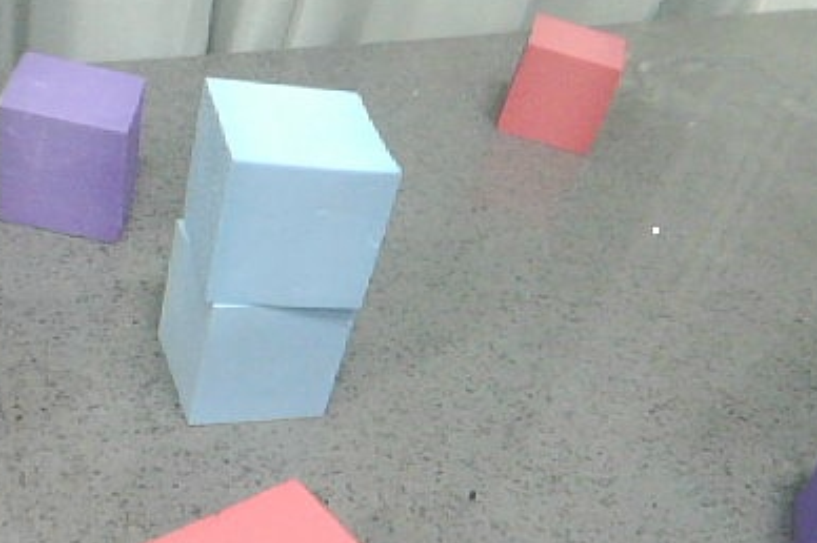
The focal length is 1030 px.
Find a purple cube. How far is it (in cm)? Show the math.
Location: (68, 116)
Edges: (49, 227), (82, 64)
Size in the image = √((82 − 49)² + (227 − 64)²) = 166 px
True size ≈ 8.1 cm
Depth = focal length × true size ÷ size in the image = 1030 × 8.1 ÷ 166 = 50.3 cm
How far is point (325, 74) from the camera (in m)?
0.71
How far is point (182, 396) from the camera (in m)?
0.42
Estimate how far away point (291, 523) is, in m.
0.31
